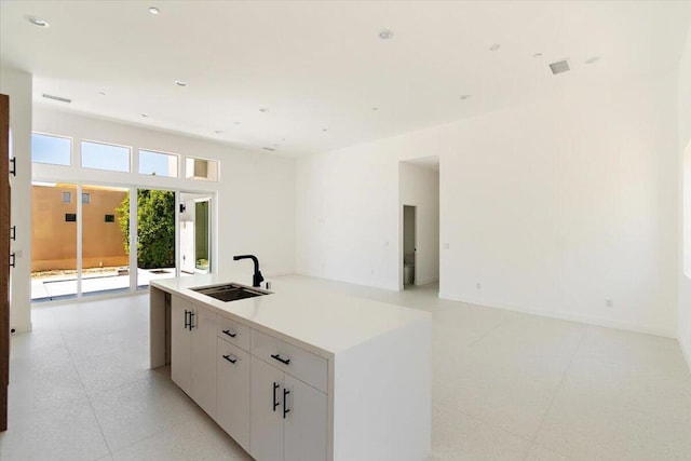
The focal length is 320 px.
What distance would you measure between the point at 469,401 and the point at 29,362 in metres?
4.42

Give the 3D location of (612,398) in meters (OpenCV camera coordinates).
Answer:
(2.23, 1.40, 2.65)

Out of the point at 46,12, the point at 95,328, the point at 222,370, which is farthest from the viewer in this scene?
the point at 95,328

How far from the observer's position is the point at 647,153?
4336 millimetres

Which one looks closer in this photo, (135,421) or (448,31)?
(135,421)

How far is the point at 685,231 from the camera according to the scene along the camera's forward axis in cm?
383

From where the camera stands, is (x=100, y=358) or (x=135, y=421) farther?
(x=100, y=358)

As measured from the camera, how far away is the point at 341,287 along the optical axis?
296 inches

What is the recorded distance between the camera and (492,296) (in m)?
5.79

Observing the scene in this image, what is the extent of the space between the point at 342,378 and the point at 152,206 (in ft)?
24.2

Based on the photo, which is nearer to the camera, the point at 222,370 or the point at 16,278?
the point at 222,370

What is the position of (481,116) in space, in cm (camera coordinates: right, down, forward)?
(252, -213, 593)

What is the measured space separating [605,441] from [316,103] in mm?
5316

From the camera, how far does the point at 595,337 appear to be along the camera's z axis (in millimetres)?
4172

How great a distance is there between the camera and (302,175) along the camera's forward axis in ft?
31.5

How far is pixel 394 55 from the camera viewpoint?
12.6ft

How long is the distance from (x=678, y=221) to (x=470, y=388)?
369 cm

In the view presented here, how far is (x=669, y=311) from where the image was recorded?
417 centimetres

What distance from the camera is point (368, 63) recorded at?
4047 mm

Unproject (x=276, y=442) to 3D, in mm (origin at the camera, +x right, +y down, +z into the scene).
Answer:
(-358, 1106, 1664)

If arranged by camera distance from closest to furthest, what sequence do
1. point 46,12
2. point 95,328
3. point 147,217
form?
1. point 46,12
2. point 95,328
3. point 147,217

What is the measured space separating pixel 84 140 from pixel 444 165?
707 cm

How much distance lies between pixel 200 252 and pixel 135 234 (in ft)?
5.20
